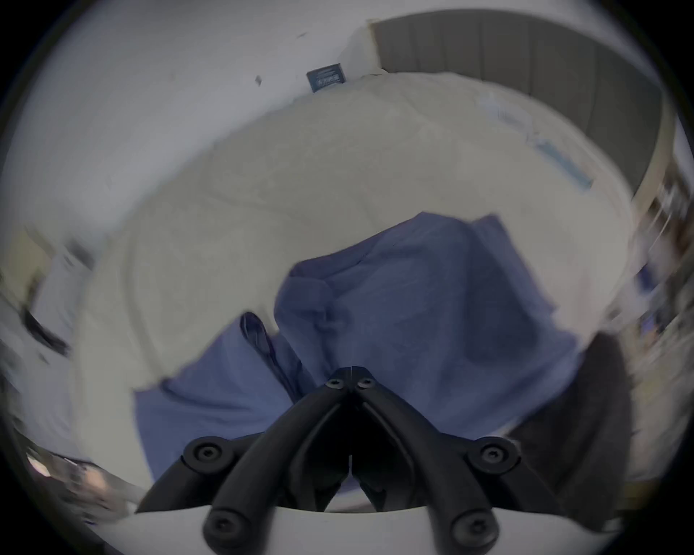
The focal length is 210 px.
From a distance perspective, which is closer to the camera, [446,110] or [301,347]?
[301,347]

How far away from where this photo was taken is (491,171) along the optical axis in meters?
0.252

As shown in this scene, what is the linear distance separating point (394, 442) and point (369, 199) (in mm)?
224

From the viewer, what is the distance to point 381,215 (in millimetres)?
212

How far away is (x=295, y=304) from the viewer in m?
0.173

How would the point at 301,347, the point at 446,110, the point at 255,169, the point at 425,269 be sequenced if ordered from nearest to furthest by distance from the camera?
the point at 301,347, the point at 425,269, the point at 255,169, the point at 446,110

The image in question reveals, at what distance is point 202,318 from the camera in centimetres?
16.4

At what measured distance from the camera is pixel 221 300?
17.2 cm

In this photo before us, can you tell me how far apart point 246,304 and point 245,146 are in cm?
34.5

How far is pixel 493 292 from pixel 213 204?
14.28 inches

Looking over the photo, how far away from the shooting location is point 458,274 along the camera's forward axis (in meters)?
0.182

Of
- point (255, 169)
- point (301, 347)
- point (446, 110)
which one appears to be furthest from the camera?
point (446, 110)

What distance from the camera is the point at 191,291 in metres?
0.177

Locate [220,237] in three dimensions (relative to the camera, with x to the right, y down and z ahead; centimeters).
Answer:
(-14.8, -4.7, 20.8)

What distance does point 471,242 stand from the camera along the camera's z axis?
0.190 metres

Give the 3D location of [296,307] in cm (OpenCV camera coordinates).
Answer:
(-4.4, 2.5, 17.2)

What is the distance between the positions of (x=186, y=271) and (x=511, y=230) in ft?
1.286

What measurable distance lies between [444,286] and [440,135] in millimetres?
309

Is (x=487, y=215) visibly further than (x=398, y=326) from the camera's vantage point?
Yes

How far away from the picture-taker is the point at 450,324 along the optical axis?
0.563 feet

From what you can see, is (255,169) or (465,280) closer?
(465,280)

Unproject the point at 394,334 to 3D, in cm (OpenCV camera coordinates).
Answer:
(4.1, 4.9, 17.3)

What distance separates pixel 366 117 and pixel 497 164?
0.273 meters
